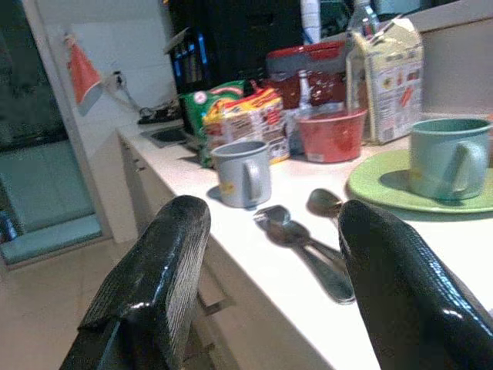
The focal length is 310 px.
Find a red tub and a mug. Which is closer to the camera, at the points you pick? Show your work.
Red tub: at (331, 135), depth: about 54.6 cm
Mug: at (240, 162), depth: about 41.8 cm
Depths: 41.8 < 54.6
Answer: mug
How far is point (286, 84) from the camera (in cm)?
63.6
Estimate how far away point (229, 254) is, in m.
0.339
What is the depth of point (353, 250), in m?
0.089
